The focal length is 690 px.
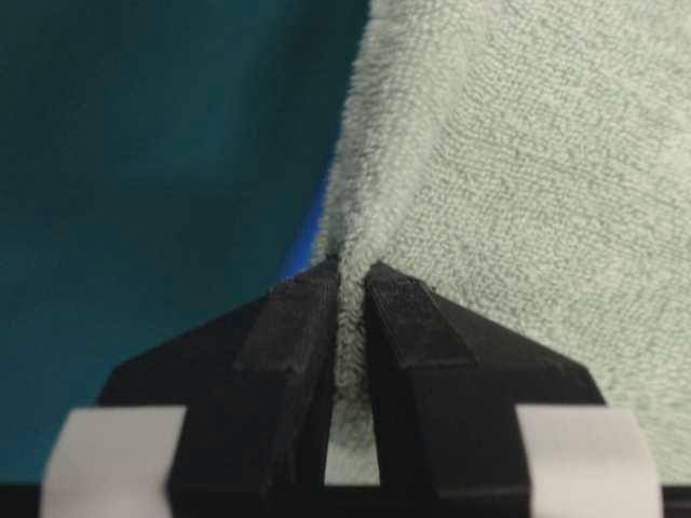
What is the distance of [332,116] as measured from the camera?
20.9 centimetres

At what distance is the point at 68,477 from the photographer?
0.078 metres

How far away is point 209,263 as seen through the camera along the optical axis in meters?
0.217

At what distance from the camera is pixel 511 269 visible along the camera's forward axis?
0.550 ft
